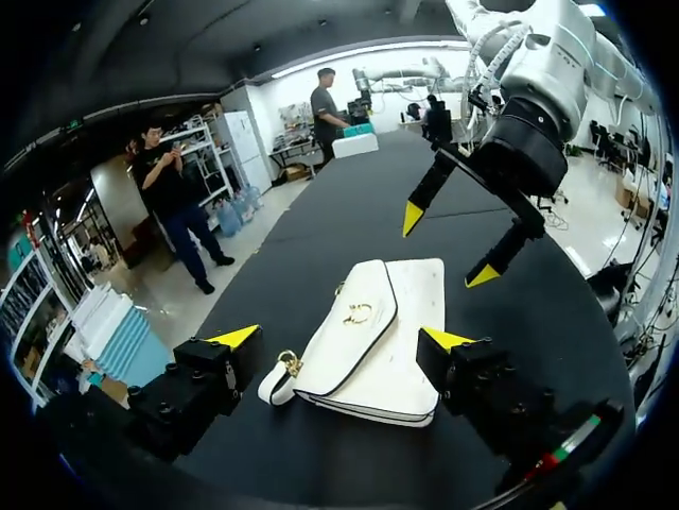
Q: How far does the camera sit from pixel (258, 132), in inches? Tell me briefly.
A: Measured from the camera, pixel (258, 132) is 181.5in away.
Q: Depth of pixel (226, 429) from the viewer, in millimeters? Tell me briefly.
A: In this image, the depth of pixel (226, 429) is roughly 189mm.
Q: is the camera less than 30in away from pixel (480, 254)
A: yes
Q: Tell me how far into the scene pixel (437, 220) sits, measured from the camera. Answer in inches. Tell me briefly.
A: Relative to the camera, pixel (437, 220) sits at a depth of 18.5in.
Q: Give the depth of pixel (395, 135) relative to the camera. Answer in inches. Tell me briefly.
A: From the viewpoint of this photo, pixel (395, 135) is 78.1in away.
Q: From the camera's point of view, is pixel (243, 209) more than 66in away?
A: yes
